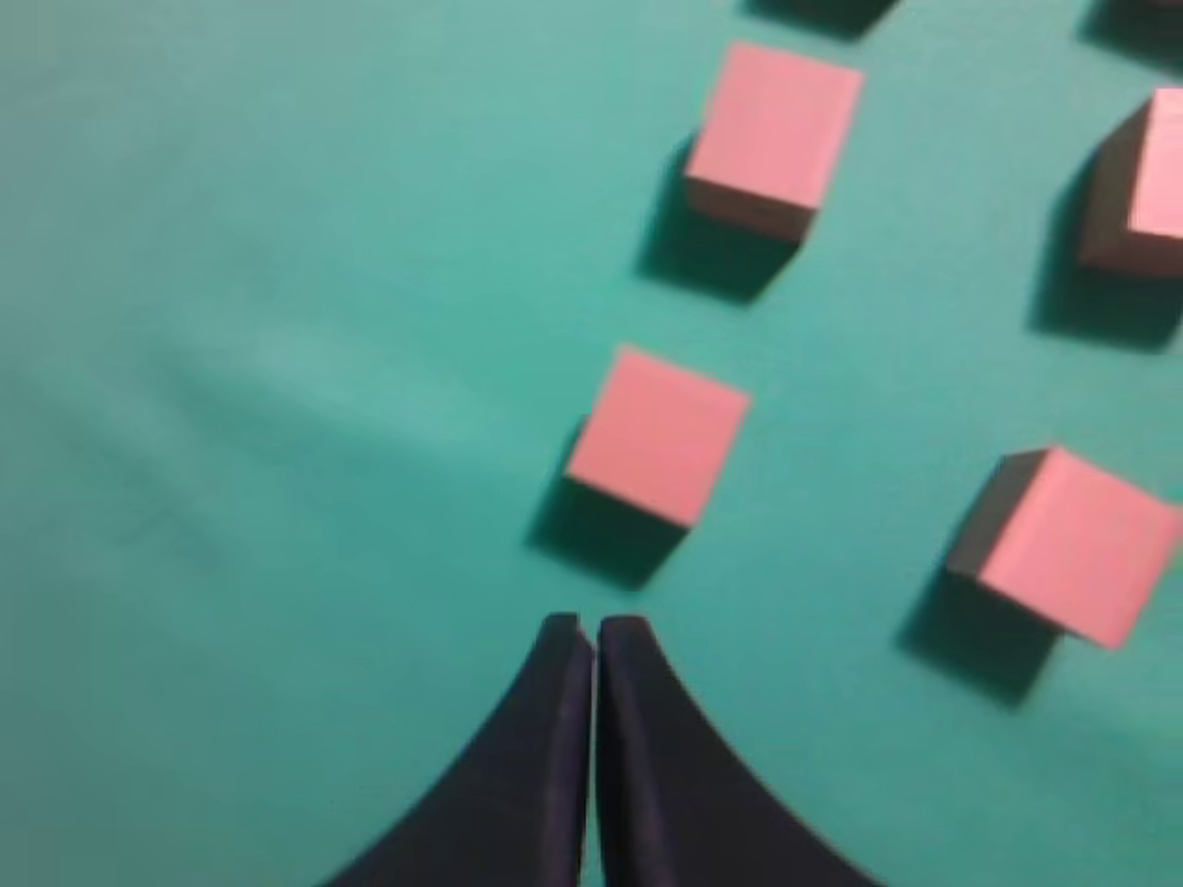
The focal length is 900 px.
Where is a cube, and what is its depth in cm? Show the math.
Location: (658, 433)
Opposite edges: (628, 504), (687, 370)
Size in the image = sqrt((687 - 628)**2 + (504 - 370)**2) = 146 px
Real size ~ 3.2 cm
Distance = focal length * real size / size in the image = 900 * 3.2 / 146 = 19.7 cm
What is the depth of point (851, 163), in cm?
22.3
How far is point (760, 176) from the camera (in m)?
0.198
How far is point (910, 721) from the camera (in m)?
0.210
